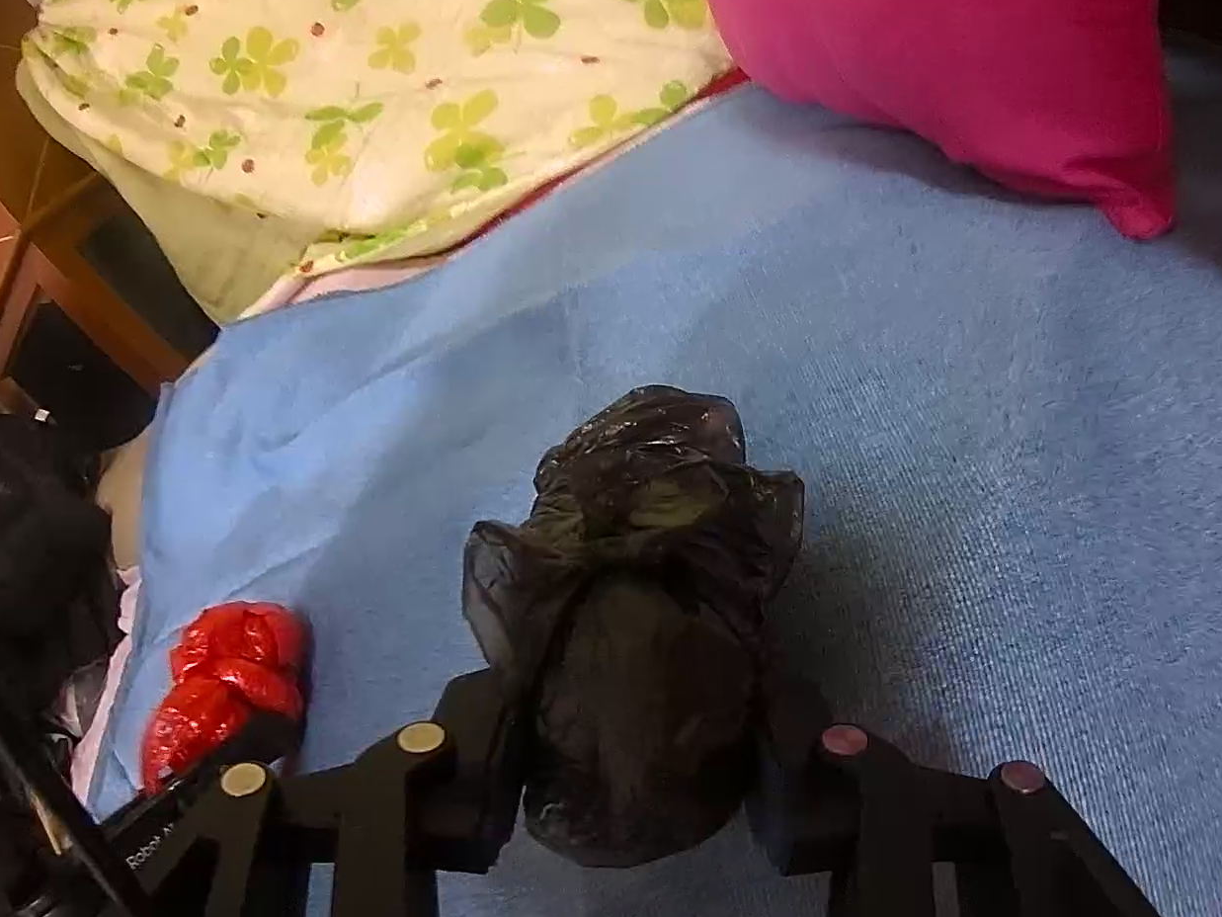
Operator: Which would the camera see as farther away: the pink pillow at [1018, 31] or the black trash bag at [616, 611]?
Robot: pink pillow
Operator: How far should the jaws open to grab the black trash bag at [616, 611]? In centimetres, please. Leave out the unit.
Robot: 5.2
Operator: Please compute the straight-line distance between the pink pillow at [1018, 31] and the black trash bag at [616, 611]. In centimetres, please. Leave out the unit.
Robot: 20.7
